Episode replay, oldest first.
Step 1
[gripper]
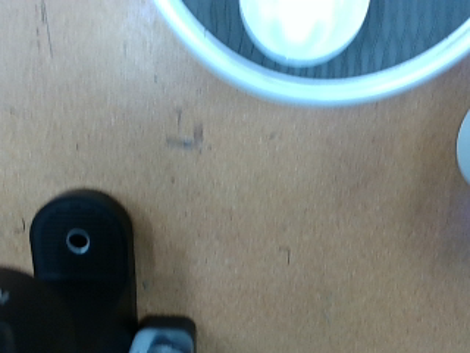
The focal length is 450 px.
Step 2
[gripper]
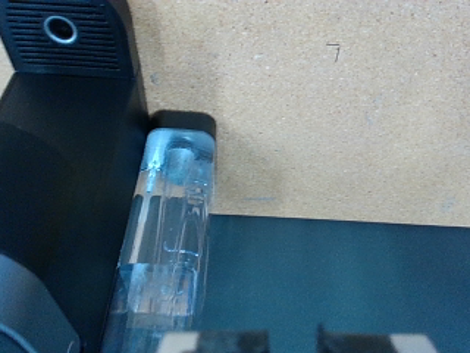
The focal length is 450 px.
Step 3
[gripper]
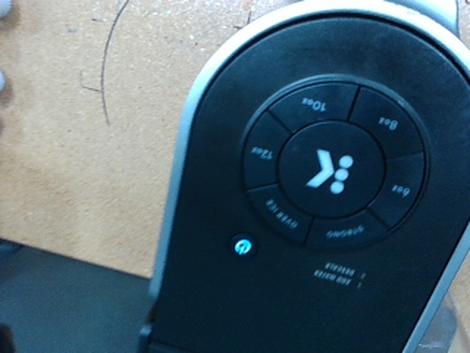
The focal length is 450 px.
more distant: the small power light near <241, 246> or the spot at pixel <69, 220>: the spot at pixel <69, 220>
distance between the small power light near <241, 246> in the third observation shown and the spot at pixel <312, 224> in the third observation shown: 0.03 meters
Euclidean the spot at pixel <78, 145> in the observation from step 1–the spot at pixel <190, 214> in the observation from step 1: 0.16 meters
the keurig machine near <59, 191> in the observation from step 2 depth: 0.28 meters
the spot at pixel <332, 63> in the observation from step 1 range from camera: 0.34 meters
